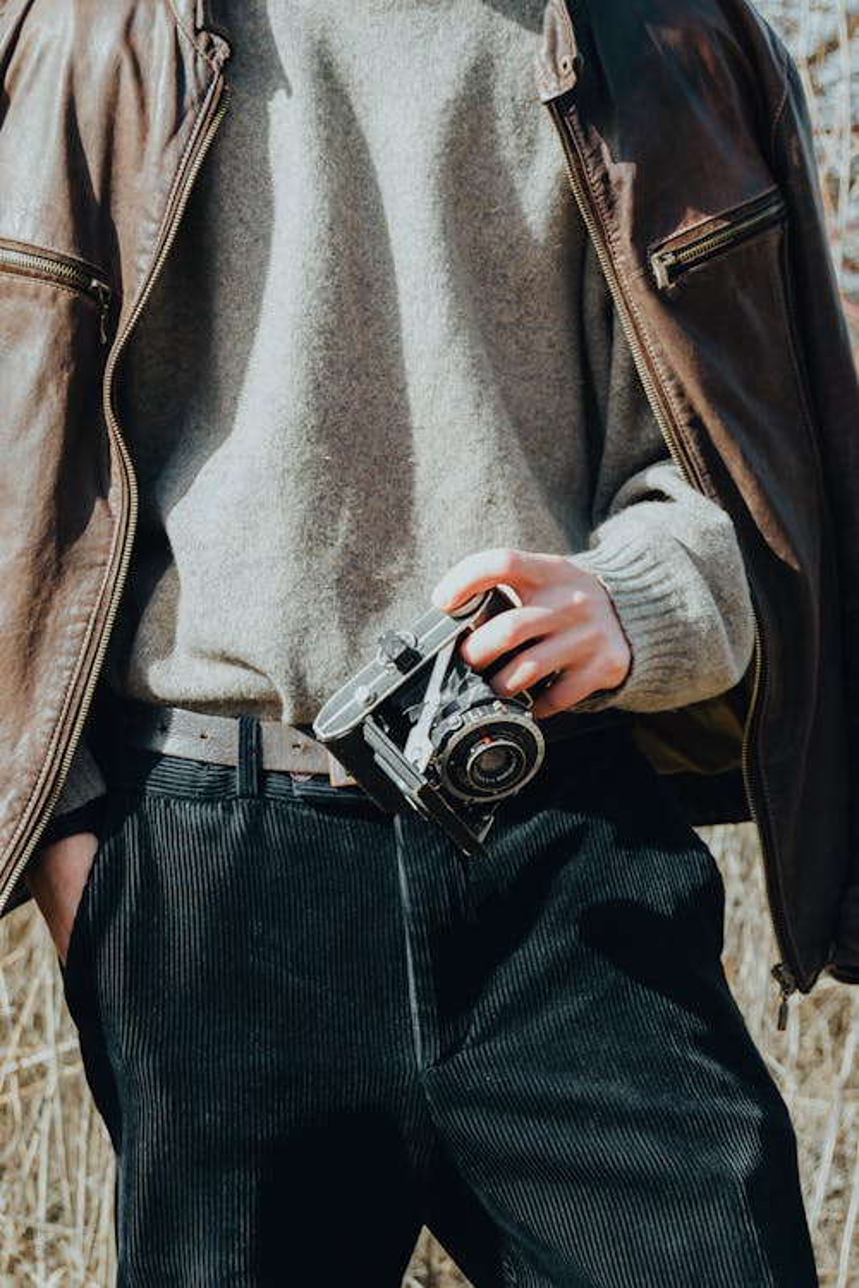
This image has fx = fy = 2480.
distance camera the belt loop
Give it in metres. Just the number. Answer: 1.21
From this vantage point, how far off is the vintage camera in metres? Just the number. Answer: 1.11
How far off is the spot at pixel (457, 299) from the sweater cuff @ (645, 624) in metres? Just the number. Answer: 0.19
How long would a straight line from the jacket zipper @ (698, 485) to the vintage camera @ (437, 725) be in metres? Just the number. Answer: 0.23
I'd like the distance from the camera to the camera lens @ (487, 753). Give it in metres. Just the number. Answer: 1.11
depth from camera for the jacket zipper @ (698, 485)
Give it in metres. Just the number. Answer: 1.25
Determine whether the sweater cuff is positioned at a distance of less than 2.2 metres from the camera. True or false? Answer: True.
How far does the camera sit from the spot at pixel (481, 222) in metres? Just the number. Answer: 1.25
